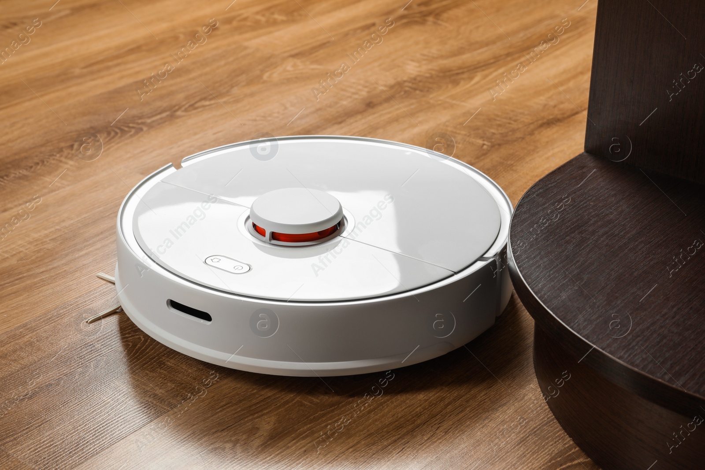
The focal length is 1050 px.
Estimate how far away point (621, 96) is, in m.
0.931
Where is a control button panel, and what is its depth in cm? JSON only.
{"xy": [228, 264], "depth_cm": 91.4}
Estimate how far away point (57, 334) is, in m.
0.979
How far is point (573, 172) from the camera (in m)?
0.939
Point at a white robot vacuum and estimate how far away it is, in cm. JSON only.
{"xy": [315, 254], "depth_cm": 92.7}
